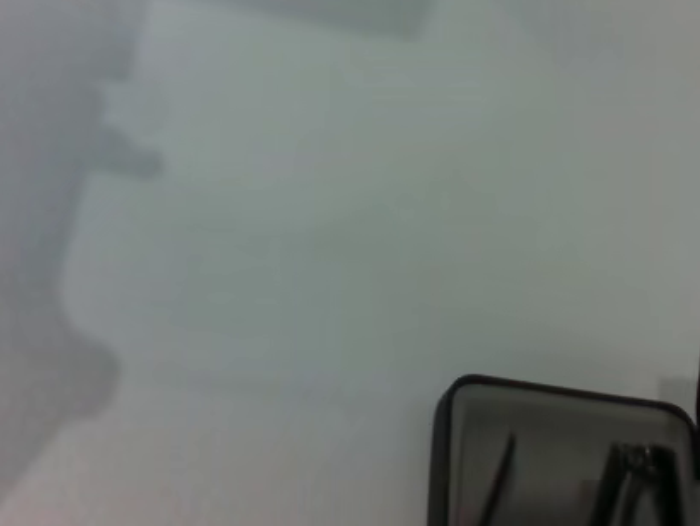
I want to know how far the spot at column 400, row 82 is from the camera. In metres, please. The camera is 0.350 meters from the spot at column 400, row 82.
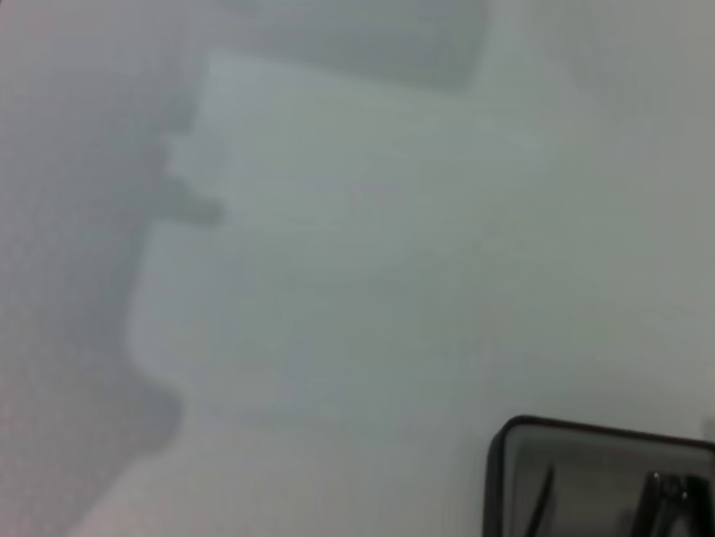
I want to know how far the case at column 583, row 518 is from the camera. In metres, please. The camera is 0.270 meters from the case at column 583, row 518.
